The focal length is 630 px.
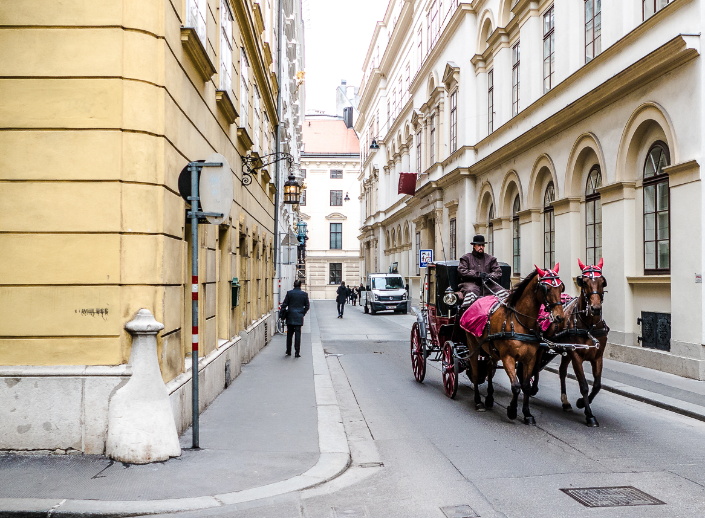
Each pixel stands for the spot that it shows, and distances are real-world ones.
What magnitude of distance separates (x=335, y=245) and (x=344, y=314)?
32.5m

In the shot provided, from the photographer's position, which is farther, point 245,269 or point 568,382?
point 245,269

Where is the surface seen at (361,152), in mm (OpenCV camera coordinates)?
(912, -10358, 61125)

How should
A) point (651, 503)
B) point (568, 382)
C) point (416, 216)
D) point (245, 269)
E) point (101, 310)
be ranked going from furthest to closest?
point (416, 216)
point (245, 269)
point (568, 382)
point (101, 310)
point (651, 503)

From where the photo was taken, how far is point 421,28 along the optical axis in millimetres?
36062

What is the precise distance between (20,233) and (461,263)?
21.1 ft

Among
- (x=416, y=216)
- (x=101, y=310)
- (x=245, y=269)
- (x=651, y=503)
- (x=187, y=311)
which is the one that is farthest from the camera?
(x=416, y=216)

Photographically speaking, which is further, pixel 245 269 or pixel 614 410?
pixel 245 269

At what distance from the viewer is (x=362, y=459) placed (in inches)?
262

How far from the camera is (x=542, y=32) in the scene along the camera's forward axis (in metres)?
19.1

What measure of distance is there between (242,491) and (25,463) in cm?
210

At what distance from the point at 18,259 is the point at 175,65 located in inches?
106

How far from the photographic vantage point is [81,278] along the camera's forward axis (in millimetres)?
6141

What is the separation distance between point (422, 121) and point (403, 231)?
8843 millimetres

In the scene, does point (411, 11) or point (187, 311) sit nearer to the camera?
point (187, 311)

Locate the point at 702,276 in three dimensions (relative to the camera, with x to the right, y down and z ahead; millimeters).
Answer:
(6227, 312, 11180)

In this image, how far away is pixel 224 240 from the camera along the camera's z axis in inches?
434

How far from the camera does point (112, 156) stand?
6.20 m

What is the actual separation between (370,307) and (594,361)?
1114 inches

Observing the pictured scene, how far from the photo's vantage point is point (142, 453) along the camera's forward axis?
19.2 ft

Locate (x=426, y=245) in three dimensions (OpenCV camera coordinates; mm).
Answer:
(4051, -727, 34344)

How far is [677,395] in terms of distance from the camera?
9.66 meters

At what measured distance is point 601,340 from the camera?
8461mm
